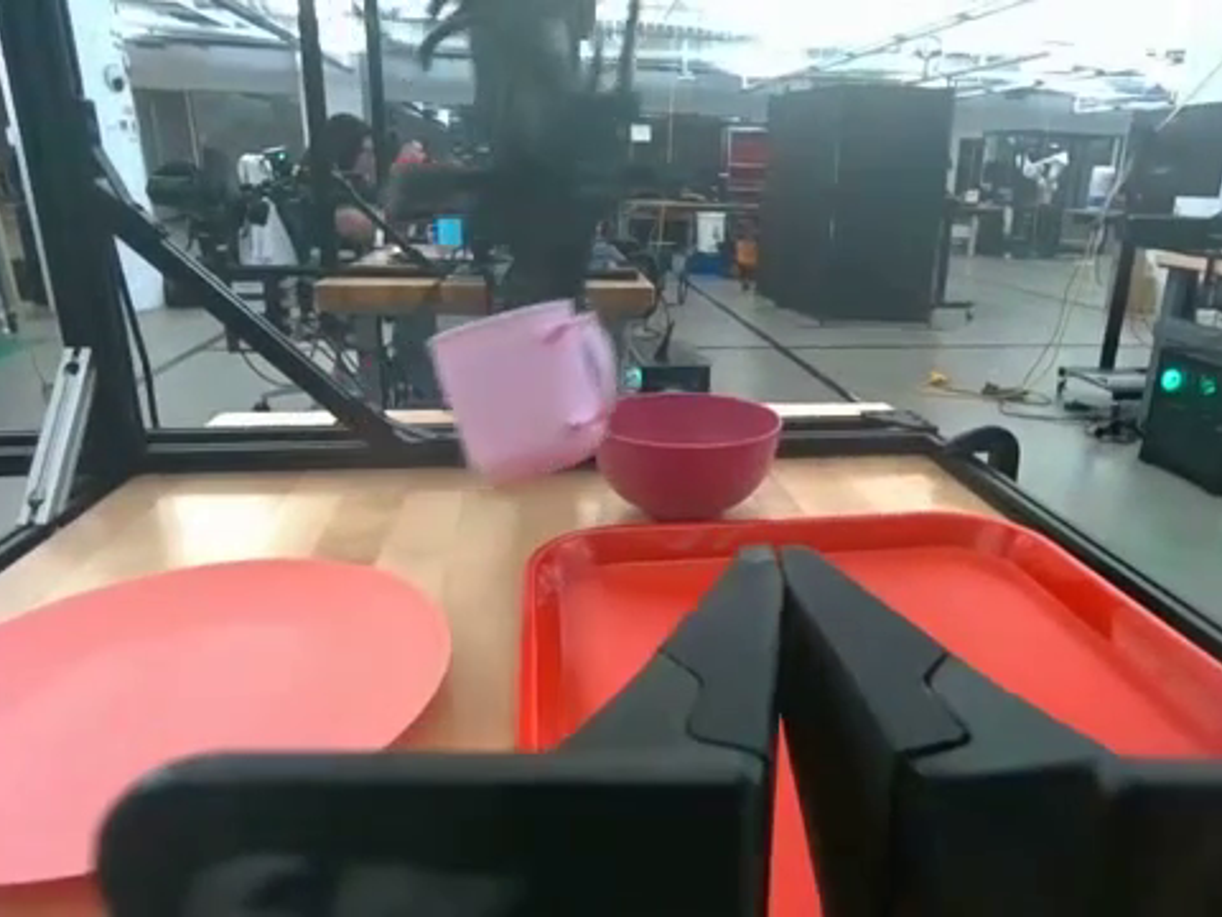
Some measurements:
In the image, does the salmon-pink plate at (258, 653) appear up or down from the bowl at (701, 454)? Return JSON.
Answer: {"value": "down"}
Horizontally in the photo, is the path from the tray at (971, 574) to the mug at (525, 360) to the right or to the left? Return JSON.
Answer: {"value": "left"}
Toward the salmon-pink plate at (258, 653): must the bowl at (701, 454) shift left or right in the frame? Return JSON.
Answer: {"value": "left"}
